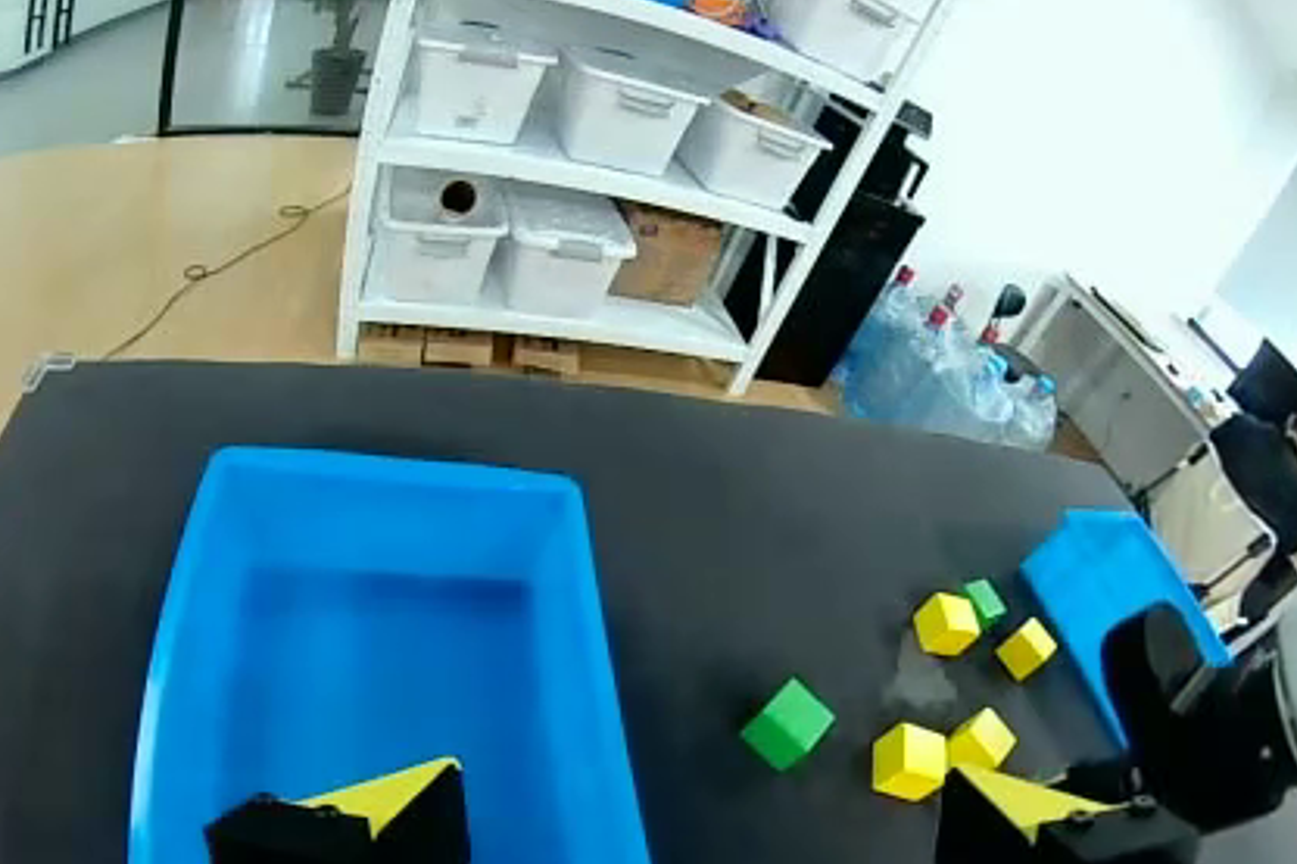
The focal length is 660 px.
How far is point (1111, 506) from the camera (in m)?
0.76
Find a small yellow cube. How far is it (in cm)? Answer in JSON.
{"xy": [1027, 650], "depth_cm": 42.8}
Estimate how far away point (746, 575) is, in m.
0.40
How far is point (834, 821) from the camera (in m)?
0.31
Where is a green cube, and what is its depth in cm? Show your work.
Position in the image: (790, 722)
Edge pixels: (759, 754), (815, 698)
Size in pixels = √((815 − 759)² + (754 − 698)²) = 79 px
Actual size ≈ 3.9 cm
Distance = focal length × actual size / size in pixels = 660 × 3.9 / 79 = 32.6 cm
